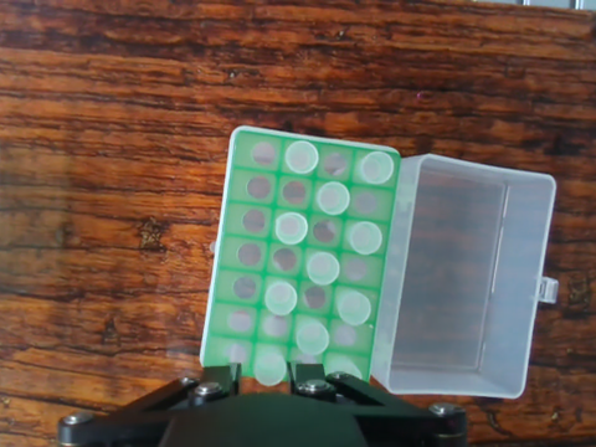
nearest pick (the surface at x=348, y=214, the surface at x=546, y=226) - The surface at x=348, y=214.
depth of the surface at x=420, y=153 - 16.4 inches.
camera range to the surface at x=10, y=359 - 15.8 inches.
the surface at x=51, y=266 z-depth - 15.8 inches.
